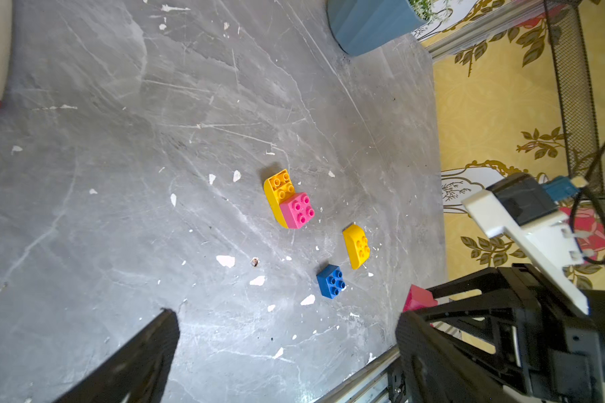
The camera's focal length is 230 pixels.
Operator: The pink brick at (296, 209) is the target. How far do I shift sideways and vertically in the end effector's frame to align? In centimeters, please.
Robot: 1.5 centimetres to the right / 4.5 centimetres down
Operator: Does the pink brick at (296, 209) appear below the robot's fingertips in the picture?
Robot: no
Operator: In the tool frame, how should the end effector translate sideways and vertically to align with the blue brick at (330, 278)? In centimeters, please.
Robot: 6.5 centimetres to the right / 15.2 centimetres down
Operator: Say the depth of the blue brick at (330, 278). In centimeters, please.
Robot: approximately 31.7 centimetres
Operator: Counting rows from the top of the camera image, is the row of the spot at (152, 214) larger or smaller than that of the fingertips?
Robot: smaller
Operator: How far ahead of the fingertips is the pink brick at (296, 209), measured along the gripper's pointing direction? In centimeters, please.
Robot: approximately 16.6 centimetres
